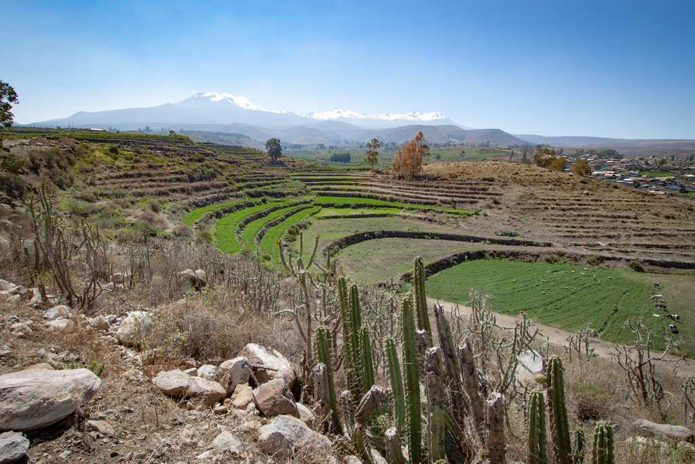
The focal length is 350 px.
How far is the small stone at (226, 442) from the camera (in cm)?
398.0
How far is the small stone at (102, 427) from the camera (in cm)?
386.7
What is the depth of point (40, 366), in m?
4.49
